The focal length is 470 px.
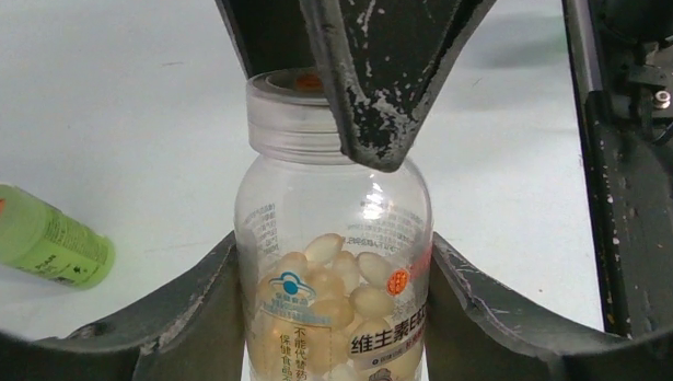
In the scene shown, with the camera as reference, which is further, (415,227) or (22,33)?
(22,33)

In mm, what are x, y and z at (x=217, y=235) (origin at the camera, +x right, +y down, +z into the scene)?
(-100, 38, 399)

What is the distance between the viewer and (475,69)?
0.420 meters

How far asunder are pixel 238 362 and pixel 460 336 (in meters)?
0.056

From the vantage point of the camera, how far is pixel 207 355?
0.091 m

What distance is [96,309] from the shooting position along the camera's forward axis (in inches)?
15.42

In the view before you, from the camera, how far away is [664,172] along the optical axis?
0.343 meters

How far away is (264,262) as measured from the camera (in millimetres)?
107

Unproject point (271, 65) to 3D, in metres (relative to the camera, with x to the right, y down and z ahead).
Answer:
(-0.016, -0.032, 0.119)

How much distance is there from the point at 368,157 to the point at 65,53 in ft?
1.876

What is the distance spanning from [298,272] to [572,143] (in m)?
0.338

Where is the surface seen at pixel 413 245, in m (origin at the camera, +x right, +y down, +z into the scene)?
(0.017, 0.013, 0.107)

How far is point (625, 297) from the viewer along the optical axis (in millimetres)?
315

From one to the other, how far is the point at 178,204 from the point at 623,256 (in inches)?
14.01

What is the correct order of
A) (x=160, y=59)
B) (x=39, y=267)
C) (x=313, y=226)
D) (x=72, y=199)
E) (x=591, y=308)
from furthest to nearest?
(x=160, y=59) > (x=72, y=199) > (x=39, y=267) > (x=591, y=308) > (x=313, y=226)

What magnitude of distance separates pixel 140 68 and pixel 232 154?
0.167m

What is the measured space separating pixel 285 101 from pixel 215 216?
32.9cm

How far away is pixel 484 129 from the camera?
392mm

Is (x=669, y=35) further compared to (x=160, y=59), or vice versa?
(x=160, y=59)

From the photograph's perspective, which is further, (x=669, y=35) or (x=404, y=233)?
(x=669, y=35)

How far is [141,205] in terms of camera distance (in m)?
0.427

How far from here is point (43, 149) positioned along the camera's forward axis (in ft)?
1.581

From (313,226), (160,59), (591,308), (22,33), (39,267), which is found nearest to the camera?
(313,226)
